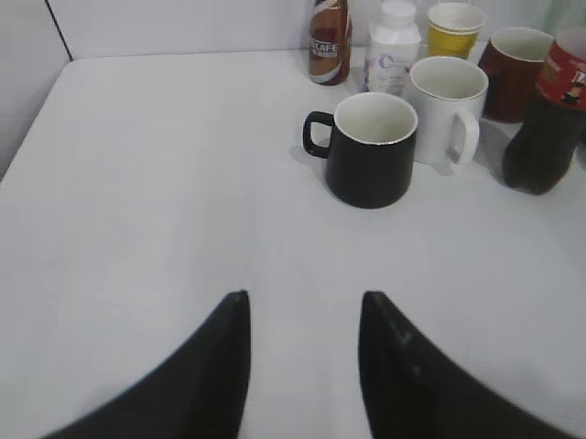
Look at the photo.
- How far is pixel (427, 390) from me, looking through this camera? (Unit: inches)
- 3 inches
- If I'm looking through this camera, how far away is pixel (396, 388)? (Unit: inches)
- 3 inches
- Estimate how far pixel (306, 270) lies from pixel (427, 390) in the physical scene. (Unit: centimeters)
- 34 centimeters
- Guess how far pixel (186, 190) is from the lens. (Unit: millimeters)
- 479 millimeters
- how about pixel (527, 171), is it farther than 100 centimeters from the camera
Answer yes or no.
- No
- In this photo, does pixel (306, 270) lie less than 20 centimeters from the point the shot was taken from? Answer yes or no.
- No
